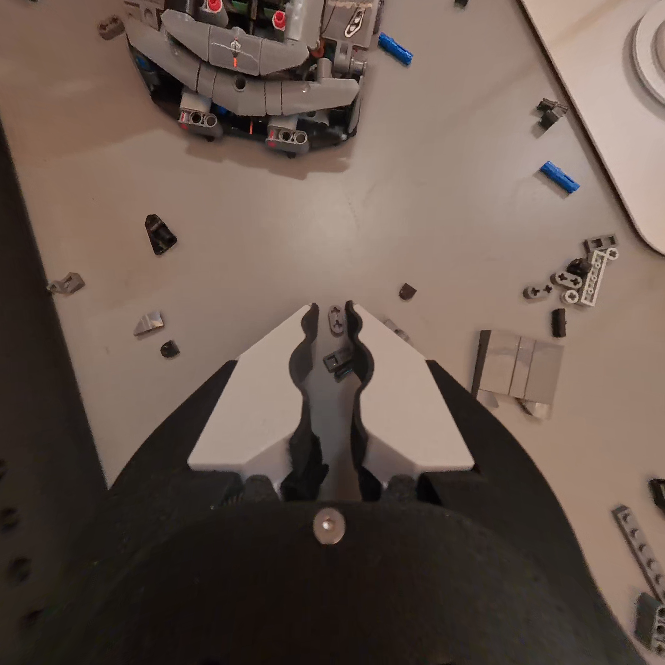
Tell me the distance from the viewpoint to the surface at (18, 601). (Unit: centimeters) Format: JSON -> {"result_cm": 11.7}
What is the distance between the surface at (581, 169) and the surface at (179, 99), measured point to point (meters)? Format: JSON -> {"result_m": 0.242}
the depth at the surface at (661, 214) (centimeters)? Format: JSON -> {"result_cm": 16.4}
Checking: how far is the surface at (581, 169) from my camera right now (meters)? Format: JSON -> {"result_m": 0.170}
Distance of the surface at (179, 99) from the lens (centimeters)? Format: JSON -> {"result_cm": 16.1}
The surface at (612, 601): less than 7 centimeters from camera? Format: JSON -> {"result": false}
